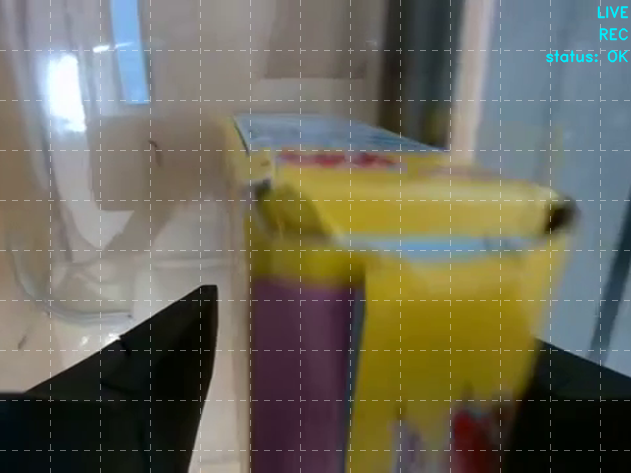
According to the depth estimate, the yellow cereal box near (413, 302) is 4.9 centimeters from the camera.
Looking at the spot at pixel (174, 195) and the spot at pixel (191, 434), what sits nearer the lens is the spot at pixel (191, 434).
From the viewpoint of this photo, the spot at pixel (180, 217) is 16.9 centimeters away.
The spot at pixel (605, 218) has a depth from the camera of 22.1 centimeters.
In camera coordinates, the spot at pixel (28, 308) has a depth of 16.5 centimeters.
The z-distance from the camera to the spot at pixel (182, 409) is 7.6 centimeters.
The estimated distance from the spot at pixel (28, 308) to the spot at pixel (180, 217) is 7.4 centimeters.
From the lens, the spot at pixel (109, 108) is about 15.0 centimeters away.
